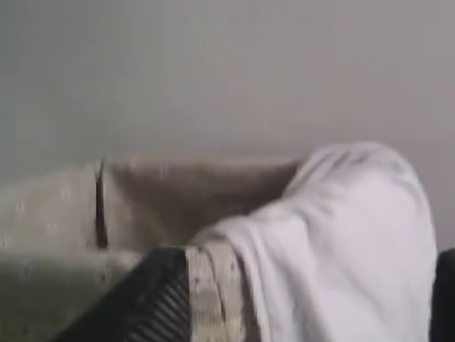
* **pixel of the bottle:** not in view
* **gripper approach distance the white T-shirt at (351, 273) (m):** 0.195
